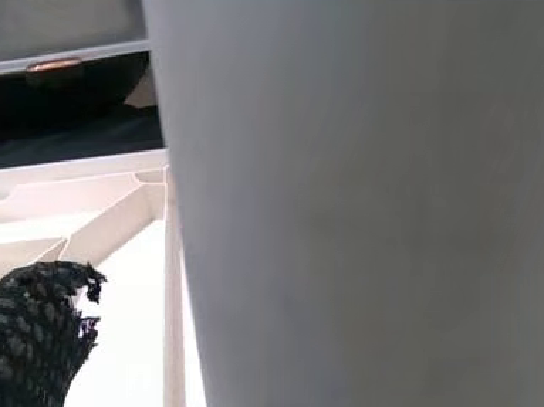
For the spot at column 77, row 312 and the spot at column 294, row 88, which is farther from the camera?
The spot at column 77, row 312.
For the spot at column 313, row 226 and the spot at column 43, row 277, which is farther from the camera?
The spot at column 43, row 277.
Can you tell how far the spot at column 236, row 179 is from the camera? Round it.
5 centimetres.
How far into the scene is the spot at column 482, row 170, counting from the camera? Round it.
5 centimetres.
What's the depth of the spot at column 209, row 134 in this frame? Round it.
5 centimetres.
